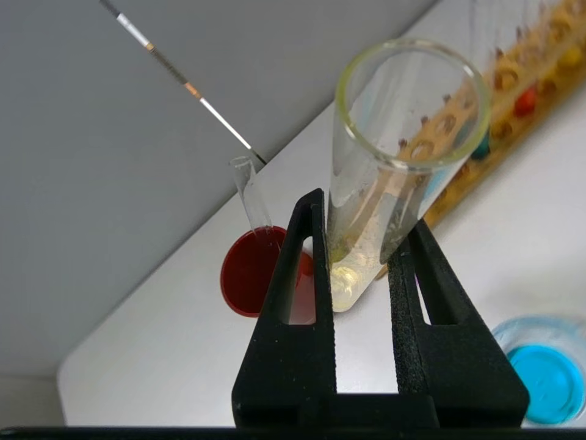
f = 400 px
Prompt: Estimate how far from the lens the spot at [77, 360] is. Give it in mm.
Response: 536 mm

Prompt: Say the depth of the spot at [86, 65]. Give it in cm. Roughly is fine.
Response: 35 cm

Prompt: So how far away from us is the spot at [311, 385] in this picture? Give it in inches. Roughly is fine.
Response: 3 in

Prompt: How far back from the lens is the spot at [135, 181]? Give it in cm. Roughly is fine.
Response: 44 cm

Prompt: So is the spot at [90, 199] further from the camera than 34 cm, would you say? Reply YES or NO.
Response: YES

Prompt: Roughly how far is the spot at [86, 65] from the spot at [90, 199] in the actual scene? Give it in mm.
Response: 141 mm

